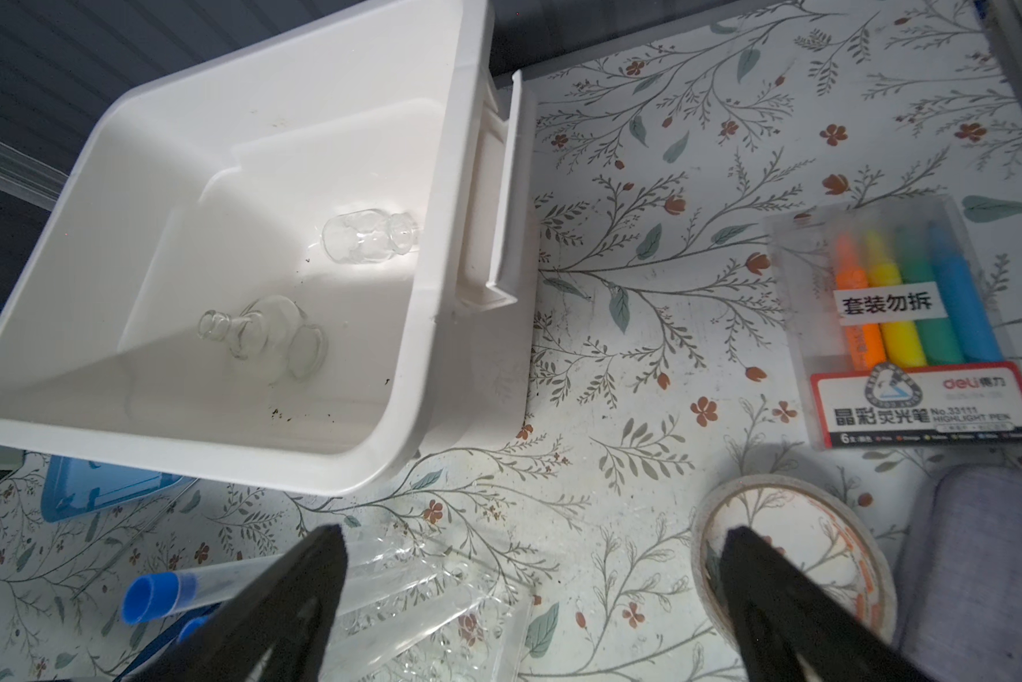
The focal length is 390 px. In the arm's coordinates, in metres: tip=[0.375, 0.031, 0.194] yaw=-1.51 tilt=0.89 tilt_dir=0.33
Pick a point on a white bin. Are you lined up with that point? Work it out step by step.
White bin: at (344, 117)
Where the gripper would land if it went straight down: (615, 513)
Error right in the image ≈ -0.158 m
Error up in the image ≈ 0.249 m
Image right, in the arm's axes = (cos(yaw), sin(yaw)) = (cos(-1.51), sin(-1.51)) = (0.061, -0.998)
Image up, in the arm's axes = (-sin(yaw), cos(yaw)) = (0.998, 0.061)
Move = error right × image right + error up × image up = -0.158 × (0.061, -0.998) + 0.249 × (0.998, 0.061) = (0.239, 0.173) m
New position = tip + move = (0.375, 0.031) + (0.239, 0.173) = (0.614, 0.204) m
Length of the move = √(0.239² + 0.173²) = 0.295 m
Lined up (within 0.02 m)? 0.295 ≥ 0.02, so no
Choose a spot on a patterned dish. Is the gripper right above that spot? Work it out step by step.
Patterned dish: at (809, 526)
Where the gripper would land if it went straight down: (615, 513)
Error right in the image ≈ 0.110 m
Error up in the image ≈ -0.006 m
Image right, in the arm's axes = (cos(yaw), sin(yaw)) = (cos(-1.51), sin(-1.51)) = (0.061, -0.998)
Image up, in the arm's axes = (-sin(yaw), cos(yaw)) = (0.998, 0.061)
Move = error right × image right + error up × image up = 0.110 × (0.061, -0.998) + (-0.006) × (0.998, 0.061) = (0.001, -0.110) m
New position = tip + move = (0.375, 0.031) + (0.001, -0.110) = (0.376, -0.079) m
Length of the move = √(0.001² + (-0.110)²) = 0.110 m
Lined up (within 0.02 m)? 0.110 ≥ 0.02, so no
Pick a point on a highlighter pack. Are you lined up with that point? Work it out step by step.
Highlighter pack: at (906, 372)
Where the gripper would land if it went straight down: (615, 513)
Error right in the image ≈ 0.166 m
Error up in the image ≈ 0.068 m
Image right, in the arm's axes = (cos(yaw), sin(yaw)) = (cos(-1.51), sin(-1.51)) = (0.061, -0.998)
Image up, in the arm's axes = (-sin(yaw), cos(yaw)) = (0.998, 0.061)
Move = error right × image right + error up × image up = 0.166 × (0.061, -0.998) + 0.068 × (0.998, 0.061) = (0.078, -0.162) m
New position = tip + move = (0.375, 0.031) + (0.078, -0.162) = (0.453, -0.131) m
Length of the move = √(0.078² + (-0.162)²) = 0.180 m
Lined up (within 0.02 m)? 0.180 ≥ 0.02, so no
